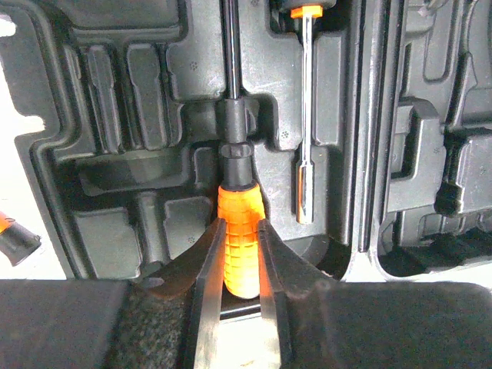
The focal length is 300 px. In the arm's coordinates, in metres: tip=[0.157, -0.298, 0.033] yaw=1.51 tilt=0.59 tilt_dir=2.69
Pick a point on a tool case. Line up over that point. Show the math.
Tool case: at (121, 77)
Where the gripper would land: (240, 225)
Gap right in the picture ≈ -0.047 m
Gap up in the picture ≈ 0.069 m
Picture right, in the arm's axes = (cos(yaw), sin(yaw)) = (cos(1.51), sin(1.51)) = (0.061, 0.998)
Picture up, in the arm's axes = (-sin(yaw), cos(yaw)) = (-0.998, 0.061)
Move = gap right * picture right + gap up * picture up = -0.047 * (0.061, 0.998) + 0.069 * (-0.998, 0.061) = (-0.072, -0.043) m
Goal = tip + move = (0.157, -0.298) + (-0.072, -0.043) = (0.085, -0.341) m
Length of the move = sqrt((-0.072)^2 + (-0.043)^2) = 0.084 m
Already lined up (within 0.02 m)? 0.084 >= 0.02, so no
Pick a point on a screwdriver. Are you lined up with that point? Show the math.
Screwdriver: at (241, 207)
Where the gripper would land: (240, 225)
Gap right in the picture ≈ -0.001 m
Gap up in the picture ≈ 0.013 m
Picture right, in the arm's axes = (cos(yaw), sin(yaw)) = (cos(1.51), sin(1.51)) = (0.061, 0.998)
Picture up, in the arm's axes = (-sin(yaw), cos(yaw)) = (-0.998, 0.061)
Move = gap right * picture right + gap up * picture up = -0.001 * (0.061, 0.998) + 0.013 * (-0.998, 0.061) = (-0.013, 0.000) m
Goal = tip + move = (0.157, -0.298) + (-0.013, 0.000) = (0.144, -0.298) m
Length of the move = sqrt((-0.013)^2 + 0.000^2) = 0.013 m
Lined up (within 0.02 m)? 0.013 < 0.02, so yes
